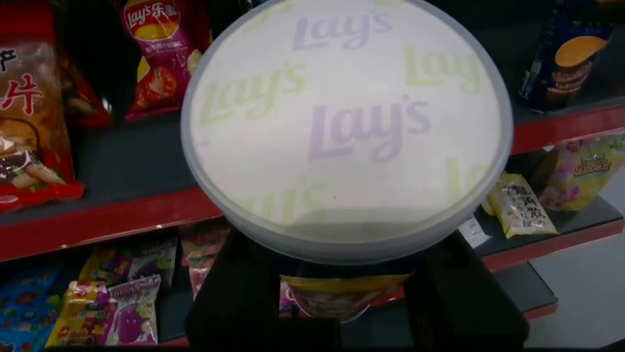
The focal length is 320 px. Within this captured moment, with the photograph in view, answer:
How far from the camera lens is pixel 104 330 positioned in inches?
25.67

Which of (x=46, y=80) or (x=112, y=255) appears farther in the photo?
(x=112, y=255)

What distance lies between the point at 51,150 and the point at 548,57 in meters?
0.621

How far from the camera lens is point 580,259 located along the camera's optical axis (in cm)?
126.4

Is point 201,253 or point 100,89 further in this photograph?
point 201,253

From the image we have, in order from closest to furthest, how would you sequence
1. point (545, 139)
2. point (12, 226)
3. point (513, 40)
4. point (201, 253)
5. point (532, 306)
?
point (12, 226) → point (545, 139) → point (513, 40) → point (201, 253) → point (532, 306)

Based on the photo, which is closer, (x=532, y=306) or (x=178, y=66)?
(x=178, y=66)

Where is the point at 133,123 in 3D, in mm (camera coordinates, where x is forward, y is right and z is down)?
(463, -266, -87)

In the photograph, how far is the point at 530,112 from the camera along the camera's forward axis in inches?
17.18

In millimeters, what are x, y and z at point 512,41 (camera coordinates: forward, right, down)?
(596, 372, -267)

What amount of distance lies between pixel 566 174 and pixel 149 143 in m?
0.910

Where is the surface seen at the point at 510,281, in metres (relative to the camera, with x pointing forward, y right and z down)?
(1.137, 0.699, 0.348)

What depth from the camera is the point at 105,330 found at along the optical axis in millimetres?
649

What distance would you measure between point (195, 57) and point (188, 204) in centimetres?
21.9

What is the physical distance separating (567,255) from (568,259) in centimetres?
1.6

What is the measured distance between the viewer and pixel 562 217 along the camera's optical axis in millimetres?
830

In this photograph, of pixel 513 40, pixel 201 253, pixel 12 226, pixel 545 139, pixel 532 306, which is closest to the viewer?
pixel 12 226

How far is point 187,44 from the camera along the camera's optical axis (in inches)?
17.30

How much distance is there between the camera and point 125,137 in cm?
44.0

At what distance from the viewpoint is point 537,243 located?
0.781 metres

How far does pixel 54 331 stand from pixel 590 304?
5.326 feet

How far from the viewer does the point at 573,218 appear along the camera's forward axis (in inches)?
32.63

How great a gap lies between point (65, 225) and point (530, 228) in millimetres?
924
